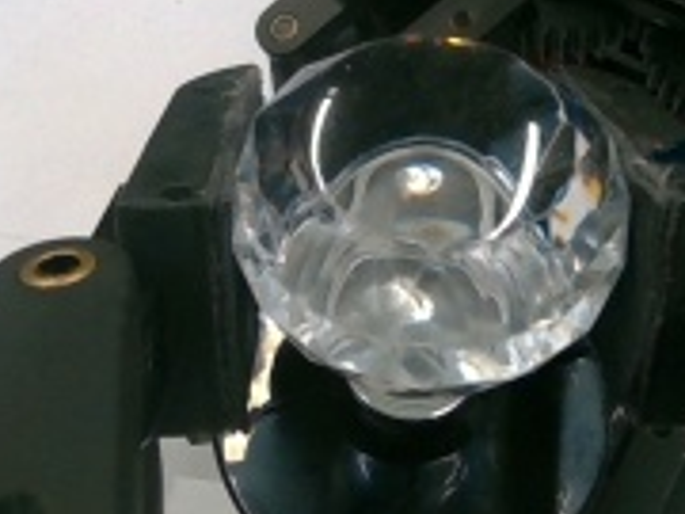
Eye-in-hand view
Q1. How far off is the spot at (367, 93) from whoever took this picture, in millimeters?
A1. 89

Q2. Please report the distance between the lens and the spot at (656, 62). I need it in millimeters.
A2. 125

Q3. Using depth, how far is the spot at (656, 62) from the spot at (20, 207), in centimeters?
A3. 21.5

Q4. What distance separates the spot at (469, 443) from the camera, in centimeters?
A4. 10.3

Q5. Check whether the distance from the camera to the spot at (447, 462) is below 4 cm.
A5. No.

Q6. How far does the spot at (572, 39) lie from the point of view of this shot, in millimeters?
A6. 131

